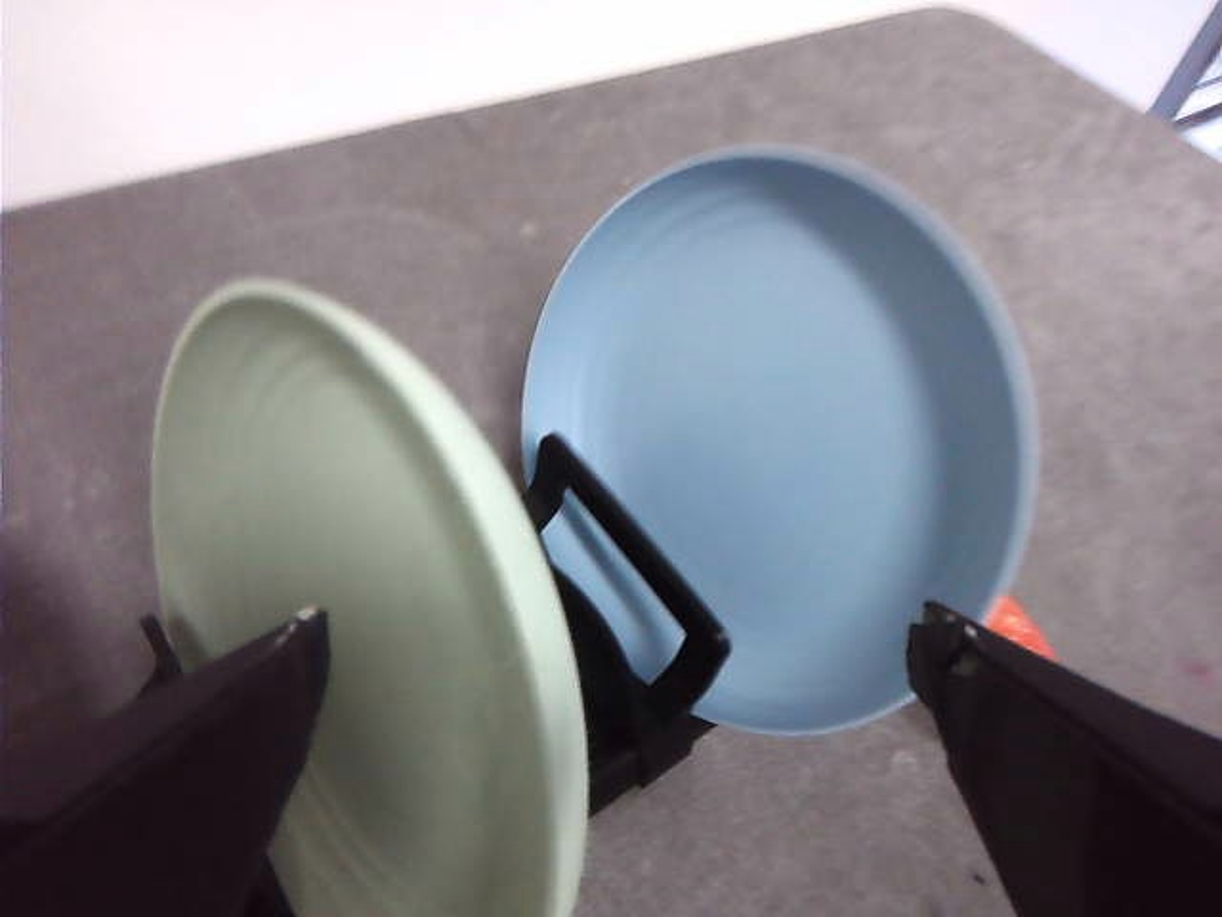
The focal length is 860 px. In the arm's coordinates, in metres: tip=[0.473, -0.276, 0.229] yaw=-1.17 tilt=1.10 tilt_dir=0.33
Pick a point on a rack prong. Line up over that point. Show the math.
Rack prong: at (655, 564)
Spot straight below the gripper: (592, 769)
Error right in the picture ≈ 0.028 m
Error up in the picture ≈ 0.109 m
Picture right, in the arm's axes = (cos(yaw), sin(yaw)) = (cos(-1.17), sin(-1.17)) = (0.390, -0.921)
Picture up, in the arm's axes = (-sin(yaw), cos(yaw)) = (0.921, 0.390)
Move = error right × picture right + error up × picture up = 0.028 × (0.390, -0.921) + 0.109 × (0.921, 0.390) = (0.111, 0.017) m
Goal = tip + move = (0.473, -0.276) + (0.111, 0.017) = (0.584, -0.259) m
Length of the move = √(0.111² + 0.017²) = 0.112 m
Lined up already (within 0.02 m)? 0.112 ≥ 0.02, so no
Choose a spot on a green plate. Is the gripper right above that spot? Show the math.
Green plate: at (354, 595)
Spot straight below the gripper: (592, 769)
Error right in the picture ≈ -0.062 m
Error up in the picture ≈ 0.060 m
Picture right, in the arm's axes = (cos(yaw), sin(yaw)) = (cos(-1.17), sin(-1.17)) = (0.390, -0.921)
Picture up, in the arm's axes = (-sin(yaw), cos(yaw)) = (0.921, 0.390)
Move = error right × picture right + error up × picture up = -0.062 × (0.390, -0.921) + 0.060 × (0.921, 0.390) = (0.031, 0.081) m
Goal = tip + move = (0.473, -0.276) + (0.031, 0.081) = (0.504, -0.195) m
Length of the move = √(0.031² + 0.081²) = 0.087 m
Lined up (within 0.02 m)? 0.087 ≥ 0.02, so no
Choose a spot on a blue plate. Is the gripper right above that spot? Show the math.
Blue plate: at (783, 440)
Spot straight below the gripper: (592, 769)
Error right in the picture ≈ 0.071 m
Error up in the picture ≈ 0.146 m
Picture right, in the arm's axes = (cos(yaw), sin(yaw)) = (cos(-1.17), sin(-1.17)) = (0.390, -0.921)
Picture up, in the arm's axes = (-sin(yaw), cos(yaw)) = (0.921, 0.390)
Move = error right × picture right + error up × picture up = 0.071 × (0.390, -0.921) + 0.146 × (0.921, 0.390) = (0.162, -0.008) m
Goal = tip + move = (0.473, -0.276) + (0.162, -0.008) = (0.635, -0.284) m
Length of the move = √(0.162² + (-0.008)²) = 0.162 m
Lined up (within 0.02 m)? 0.162 ≥ 0.02, so no
